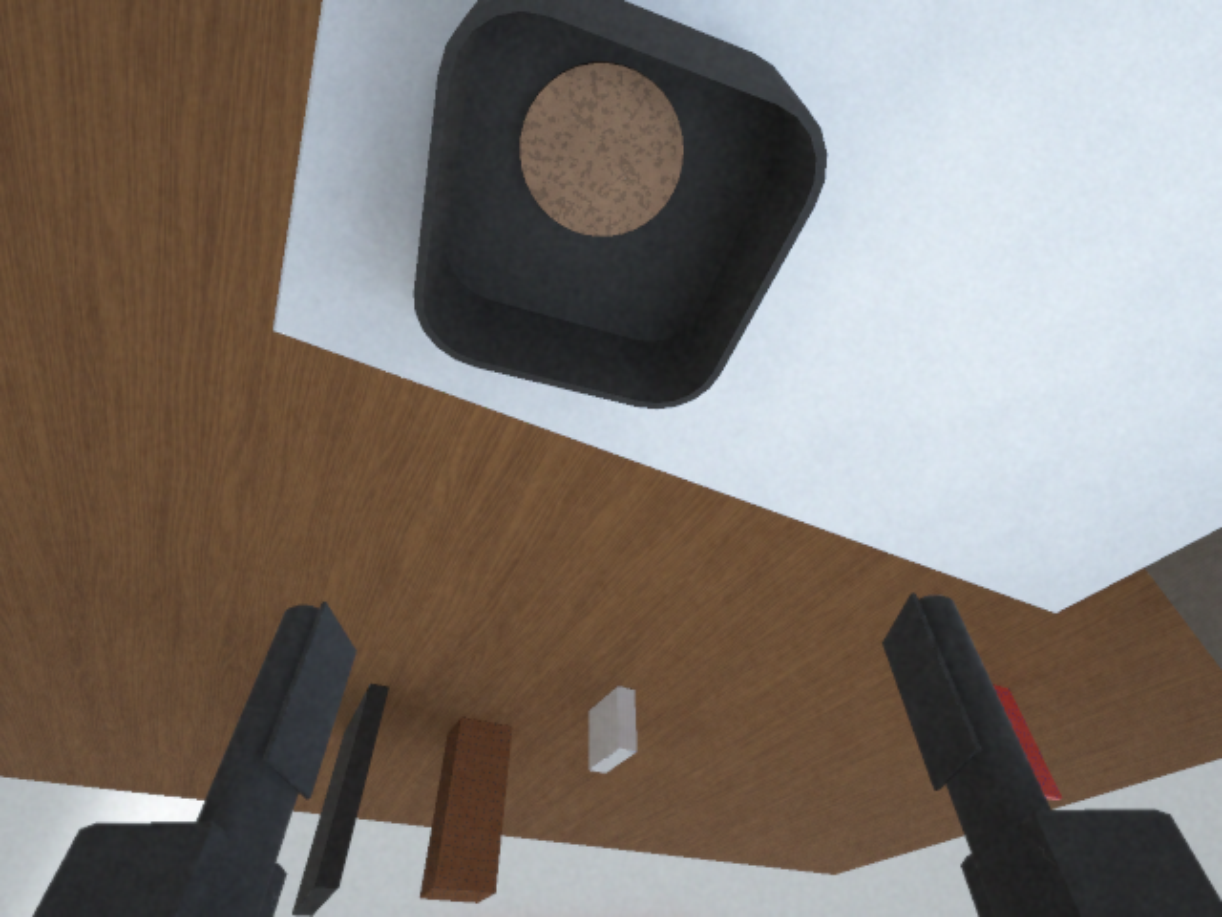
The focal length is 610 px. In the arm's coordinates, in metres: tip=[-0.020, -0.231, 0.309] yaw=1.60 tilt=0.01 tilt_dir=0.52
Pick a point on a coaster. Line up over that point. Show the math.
Coaster: pixel (602, 148)
Where the gripper would land: (606, 127)
Offset right in the picture ≈ -0.003 m
Offset up in the picture ≈ -0.011 m
Picture right, in the arm's axes = (cos(yaw), sin(yaw)) = (cos(1.60), sin(1.60)) = (-0.029, 1.000)
Picture up, in the arm's axes = (-sin(yaw), cos(yaw)) = (-1.000, -0.029)
Move = offset right × picture right + offset up × picture up = -0.003 × (-0.029, 1.000) + (-0.011) × (-1.000, -0.029) = (0.011, -0.003) m
New position = tip + move = (-0.020, -0.231) + (0.011, -0.003) = (-0.009, -0.234) m
Distance to move = √(0.011² + (-0.003)²) = 0.011 m
Lined up before the move (within 0.02 m)? 0.011 < 0.02, so yes
